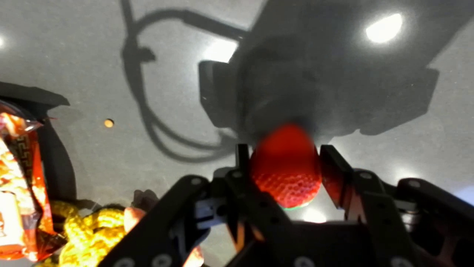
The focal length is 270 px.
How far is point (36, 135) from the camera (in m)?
0.187
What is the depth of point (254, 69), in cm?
17.4
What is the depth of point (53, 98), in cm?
19.0
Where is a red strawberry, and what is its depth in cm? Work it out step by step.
Position in the image: (285, 171)
Endpoints: (264, 139), (313, 197)
Apparent span = √((313 - 264)² + (197 - 139)²) = 76 px
Physical span ≈ 4.3 cm
Distance = focal length · physical span / apparent span = 270 · 4.3 / 76 = 15.3 cm
